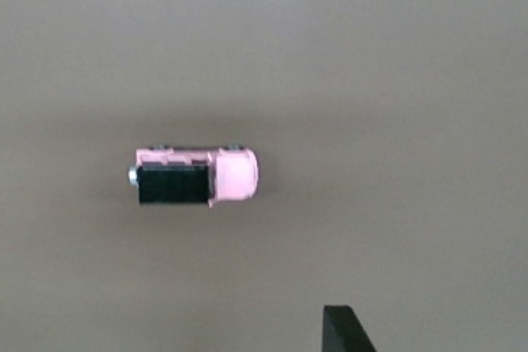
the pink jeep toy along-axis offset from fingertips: 39.1 cm
